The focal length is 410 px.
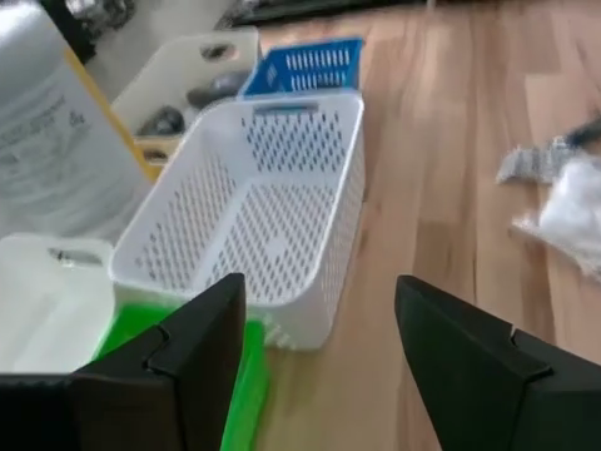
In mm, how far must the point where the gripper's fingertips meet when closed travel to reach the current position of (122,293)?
204

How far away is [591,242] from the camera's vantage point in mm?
266

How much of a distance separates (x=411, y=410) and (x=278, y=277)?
139 millimetres

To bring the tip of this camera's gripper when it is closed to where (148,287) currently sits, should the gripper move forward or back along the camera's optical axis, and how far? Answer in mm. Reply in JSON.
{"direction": "forward", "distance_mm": 135}

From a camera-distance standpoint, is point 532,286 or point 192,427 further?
point 532,286

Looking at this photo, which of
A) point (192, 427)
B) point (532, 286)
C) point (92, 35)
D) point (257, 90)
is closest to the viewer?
point (192, 427)

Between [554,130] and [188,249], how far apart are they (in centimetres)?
33.7

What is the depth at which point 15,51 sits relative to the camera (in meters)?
0.234

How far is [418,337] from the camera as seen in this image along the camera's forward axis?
0.092 meters

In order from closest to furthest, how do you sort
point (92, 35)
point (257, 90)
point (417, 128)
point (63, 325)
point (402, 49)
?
point (63, 325) → point (417, 128) → point (257, 90) → point (402, 49) → point (92, 35)

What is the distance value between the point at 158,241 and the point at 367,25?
1.493 ft

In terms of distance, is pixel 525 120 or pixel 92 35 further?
pixel 92 35

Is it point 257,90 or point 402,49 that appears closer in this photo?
point 257,90

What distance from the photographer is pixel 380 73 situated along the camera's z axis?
49.7cm

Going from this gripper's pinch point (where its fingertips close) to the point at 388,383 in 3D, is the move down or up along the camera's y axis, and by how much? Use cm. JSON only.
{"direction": "down", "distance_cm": 8.2}

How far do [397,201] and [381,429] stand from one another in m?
0.187

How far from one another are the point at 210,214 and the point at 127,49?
11.806 ft

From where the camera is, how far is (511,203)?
32.6 centimetres

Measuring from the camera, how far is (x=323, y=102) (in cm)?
34.1

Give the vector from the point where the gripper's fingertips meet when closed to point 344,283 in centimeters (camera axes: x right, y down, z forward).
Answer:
(2.8, 2.5, 20.7)

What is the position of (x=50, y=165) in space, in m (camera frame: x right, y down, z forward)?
(-0.171, -0.041, 0.268)

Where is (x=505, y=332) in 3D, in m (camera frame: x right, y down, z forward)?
(0.037, 0.019, 0.074)

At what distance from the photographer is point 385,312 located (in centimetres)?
29.3

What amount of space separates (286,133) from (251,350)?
0.203m

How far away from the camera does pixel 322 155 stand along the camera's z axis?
38.0 centimetres

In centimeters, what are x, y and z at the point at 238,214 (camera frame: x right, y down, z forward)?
(-6.0, -1.0, 39.2)

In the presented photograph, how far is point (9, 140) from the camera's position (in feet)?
0.811
